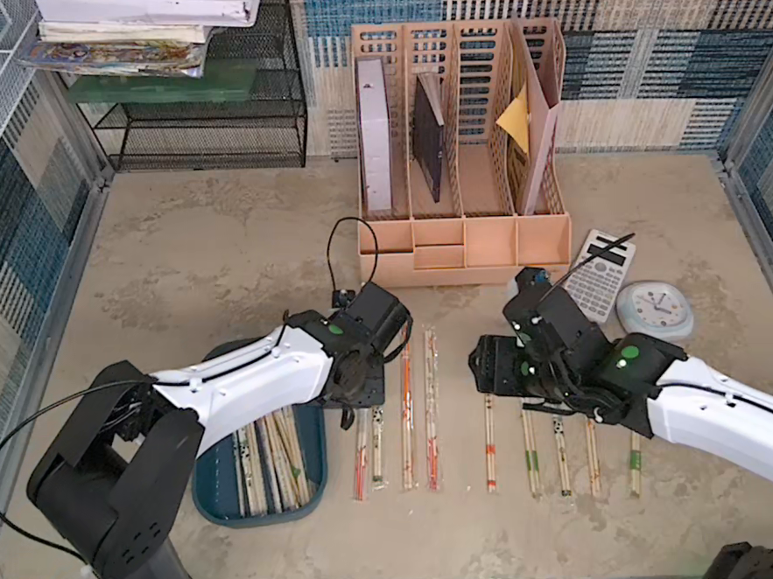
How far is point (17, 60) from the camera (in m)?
0.821
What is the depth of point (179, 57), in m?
0.823
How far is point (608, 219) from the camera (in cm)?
115.1
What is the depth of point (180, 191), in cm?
120.1
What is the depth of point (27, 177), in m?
1.046
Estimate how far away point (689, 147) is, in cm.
127.6
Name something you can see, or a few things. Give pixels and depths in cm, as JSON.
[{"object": "stack of colourful magazines", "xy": [73, 49], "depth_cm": 83.9}, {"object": "green folder on rack", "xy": [223, 81], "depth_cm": 103.6}, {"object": "black notebook in organizer", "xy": [426, 104], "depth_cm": 106.9}, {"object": "black wire shelf rack", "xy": [270, 131], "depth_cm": 122.2}, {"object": "white binder in organizer", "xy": [372, 97], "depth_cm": 103.9}, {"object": "yellow paper folder", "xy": [513, 120], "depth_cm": 91.8}]
